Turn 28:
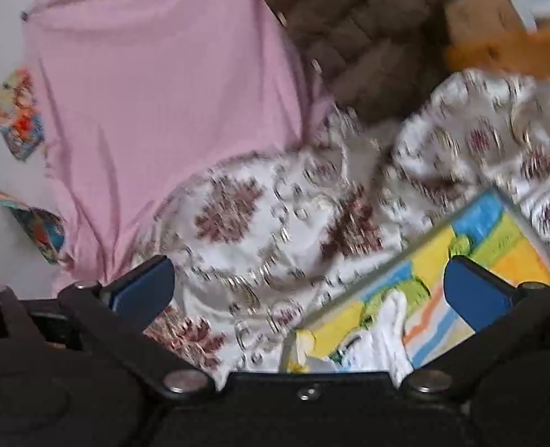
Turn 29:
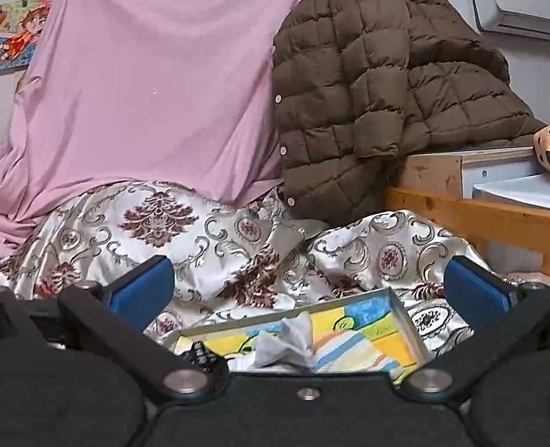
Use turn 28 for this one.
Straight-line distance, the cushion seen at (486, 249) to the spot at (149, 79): 109cm.
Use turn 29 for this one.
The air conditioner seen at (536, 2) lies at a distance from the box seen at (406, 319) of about 165cm.
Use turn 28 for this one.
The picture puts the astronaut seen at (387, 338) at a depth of 38cm.
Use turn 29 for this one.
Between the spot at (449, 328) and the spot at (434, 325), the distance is 3cm.
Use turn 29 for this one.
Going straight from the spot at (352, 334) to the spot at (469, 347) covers 46cm.
